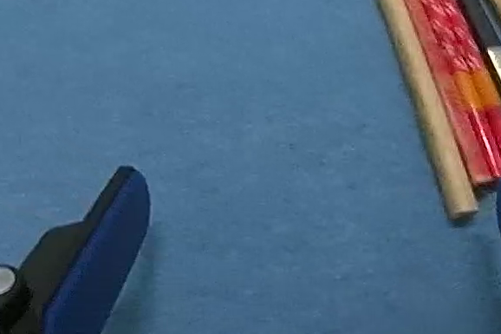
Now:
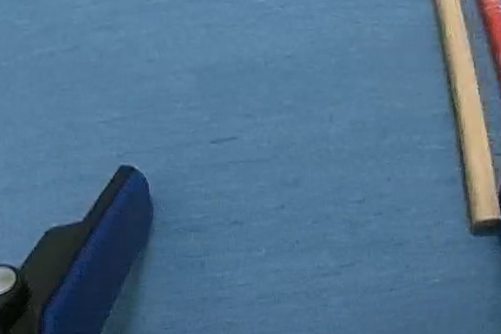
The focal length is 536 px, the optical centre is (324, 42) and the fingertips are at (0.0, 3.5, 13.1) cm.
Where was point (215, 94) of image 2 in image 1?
[189, 106]
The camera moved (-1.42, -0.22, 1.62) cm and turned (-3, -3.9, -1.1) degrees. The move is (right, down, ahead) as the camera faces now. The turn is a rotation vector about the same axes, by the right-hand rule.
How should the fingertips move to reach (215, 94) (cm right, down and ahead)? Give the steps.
Same point in image 1: (189, 106)
Lens distortion: too large to triangulate
Depth by eye ≈ 13.6 cm
Right of the camera = (x - centre x) * depth / focal length = (215 - 324) * 13.6 / 536 = -2.8 cm
Down from the camera = (y - centre y) * depth / focal length = (94 - 42) * 13.6 / 536 = 1.3 cm
From the fingertips = (right, down, depth) - fingertips = (-2.8, 1.3, 13.6) - (0.0, 3.5, 13.1) = (-2.8, -2.2, 0.5) cm
Between the fingers? no
